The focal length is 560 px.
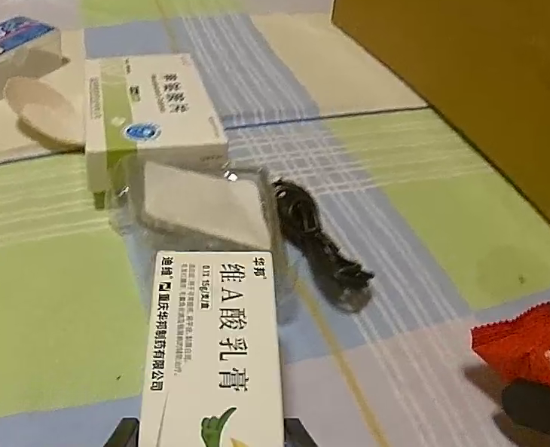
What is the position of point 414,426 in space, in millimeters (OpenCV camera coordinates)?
(57, 78, 208)

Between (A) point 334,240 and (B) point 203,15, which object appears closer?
(A) point 334,240

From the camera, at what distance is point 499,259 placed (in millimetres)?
292

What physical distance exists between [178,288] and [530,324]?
140 millimetres

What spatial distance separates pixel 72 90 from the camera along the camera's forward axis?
0.367 meters

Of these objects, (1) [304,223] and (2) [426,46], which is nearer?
(1) [304,223]

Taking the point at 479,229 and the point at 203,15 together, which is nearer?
the point at 479,229

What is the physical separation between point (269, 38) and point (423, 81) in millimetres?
135

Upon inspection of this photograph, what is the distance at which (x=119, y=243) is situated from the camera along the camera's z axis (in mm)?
264

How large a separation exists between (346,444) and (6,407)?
0.431 feet

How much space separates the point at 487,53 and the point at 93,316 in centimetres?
28.5

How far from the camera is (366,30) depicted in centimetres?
45.6

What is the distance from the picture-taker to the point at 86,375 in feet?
0.677

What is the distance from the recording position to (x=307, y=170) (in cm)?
32.8

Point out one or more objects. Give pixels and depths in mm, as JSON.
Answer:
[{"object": "ointment box", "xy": [213, 411], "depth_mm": 140}, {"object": "medicine box", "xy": [153, 114], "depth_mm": 295}]

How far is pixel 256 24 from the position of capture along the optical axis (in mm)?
479

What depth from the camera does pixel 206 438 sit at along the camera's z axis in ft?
0.441

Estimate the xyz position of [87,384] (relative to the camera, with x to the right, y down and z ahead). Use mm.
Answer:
(-72, 62, 203)
